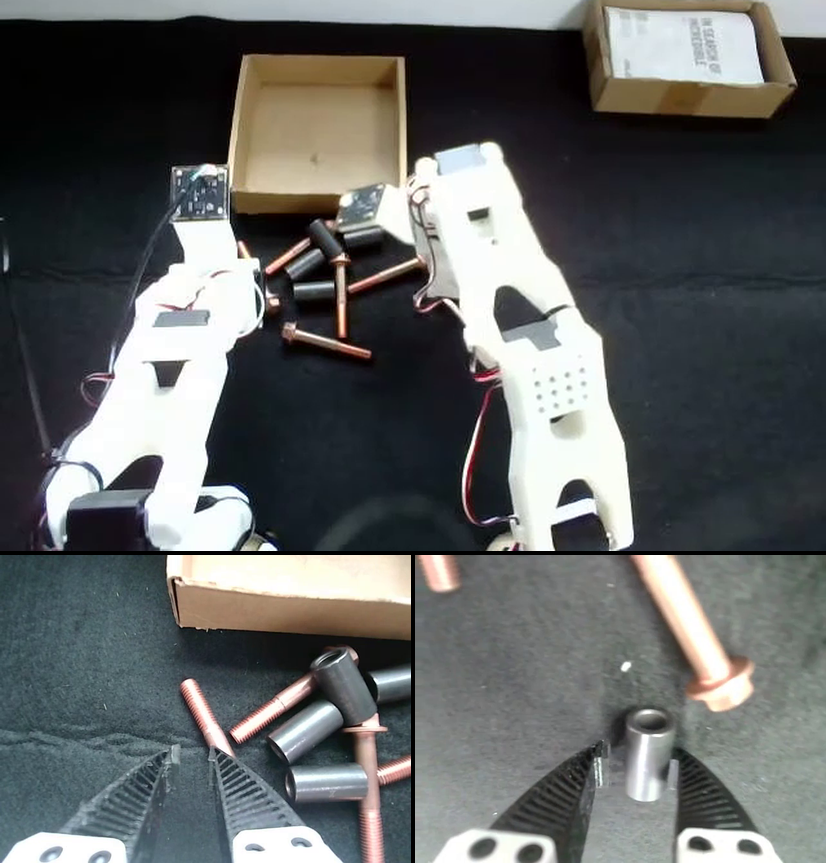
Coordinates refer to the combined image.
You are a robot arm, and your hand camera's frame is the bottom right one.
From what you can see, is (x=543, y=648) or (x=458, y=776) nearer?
(x=543, y=648)

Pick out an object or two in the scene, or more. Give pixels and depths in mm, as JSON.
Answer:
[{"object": "copper bolt", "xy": [690, 625], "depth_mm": 91}, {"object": "black cloth", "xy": [511, 683], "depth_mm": 124}, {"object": "grey sleeve", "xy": [648, 753], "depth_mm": 118}]

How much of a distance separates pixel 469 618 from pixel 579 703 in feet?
0.173

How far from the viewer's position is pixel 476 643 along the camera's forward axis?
116 millimetres

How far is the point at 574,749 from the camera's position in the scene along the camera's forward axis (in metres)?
0.139

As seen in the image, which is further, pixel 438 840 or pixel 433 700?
pixel 438 840

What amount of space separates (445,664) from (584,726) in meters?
0.065

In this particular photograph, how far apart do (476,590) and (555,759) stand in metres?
0.081

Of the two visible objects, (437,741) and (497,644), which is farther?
(437,741)

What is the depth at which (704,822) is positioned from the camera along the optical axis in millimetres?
88

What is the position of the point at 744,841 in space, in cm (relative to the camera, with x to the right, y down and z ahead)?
(3.2, 3.7, 8.0)

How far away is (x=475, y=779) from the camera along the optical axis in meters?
0.169

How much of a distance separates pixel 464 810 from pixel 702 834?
0.172 metres

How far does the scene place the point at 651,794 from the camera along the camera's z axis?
13.1 centimetres

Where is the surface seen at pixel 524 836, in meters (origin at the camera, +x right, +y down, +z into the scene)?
(-0.027, 0.034, 0.077)

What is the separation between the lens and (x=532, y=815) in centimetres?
9.0

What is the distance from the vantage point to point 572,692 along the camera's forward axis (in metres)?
0.121

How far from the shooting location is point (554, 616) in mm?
104
